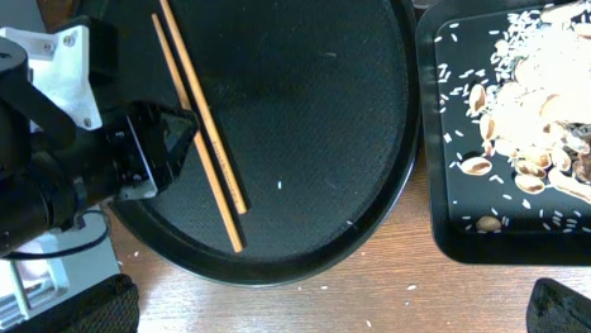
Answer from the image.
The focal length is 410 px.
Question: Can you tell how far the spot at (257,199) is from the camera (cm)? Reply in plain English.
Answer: Measured from the camera, the spot at (257,199) is 39.5 cm away.

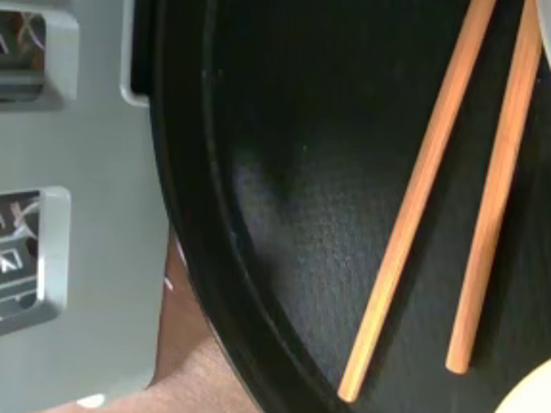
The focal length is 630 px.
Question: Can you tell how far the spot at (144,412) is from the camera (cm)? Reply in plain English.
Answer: Measured from the camera, the spot at (144,412) is 35.4 cm away.

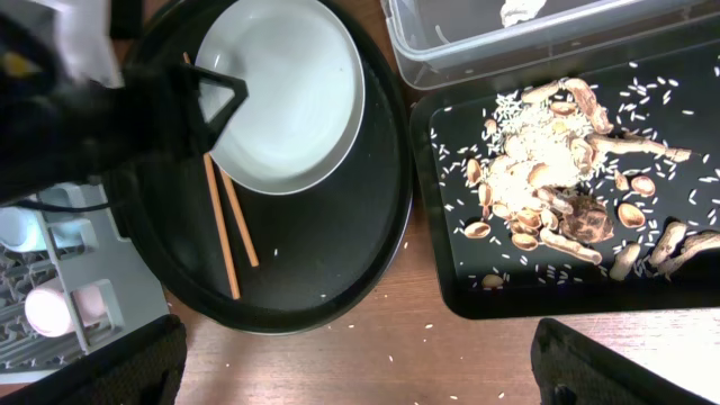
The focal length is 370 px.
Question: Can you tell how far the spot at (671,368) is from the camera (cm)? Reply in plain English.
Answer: Measured from the camera, the spot at (671,368) is 29.2 cm away.

